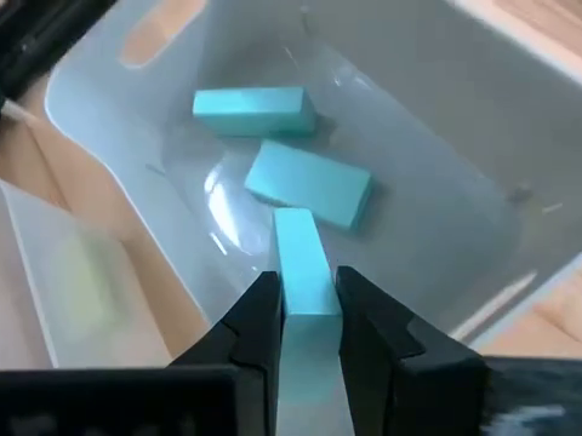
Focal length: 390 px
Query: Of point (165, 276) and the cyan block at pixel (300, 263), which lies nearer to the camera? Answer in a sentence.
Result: Looking at point (165, 276) and the cyan block at pixel (300, 263), what sits nearer the lens is the cyan block at pixel (300, 263).
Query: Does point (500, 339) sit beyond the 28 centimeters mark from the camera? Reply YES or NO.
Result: NO
